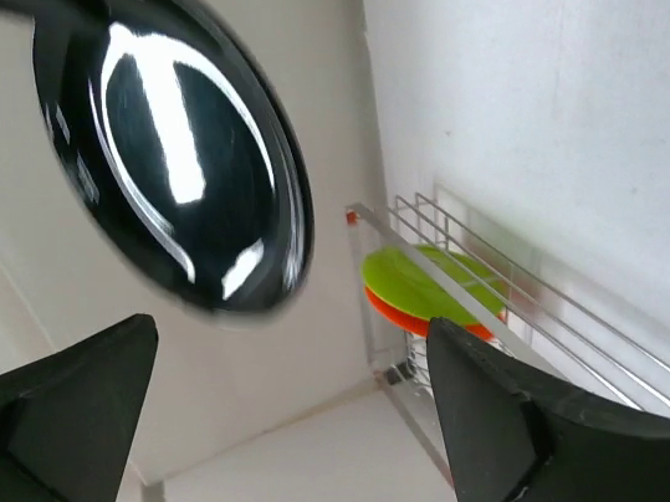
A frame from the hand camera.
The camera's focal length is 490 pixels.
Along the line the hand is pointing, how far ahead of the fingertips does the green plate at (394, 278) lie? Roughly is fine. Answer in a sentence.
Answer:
Depth-wise, along the approach, the green plate at (394, 278) lies in front of the fingers by 9 in.
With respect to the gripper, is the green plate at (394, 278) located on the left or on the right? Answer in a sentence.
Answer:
From the hand's current position, the green plate at (394, 278) is to the right.
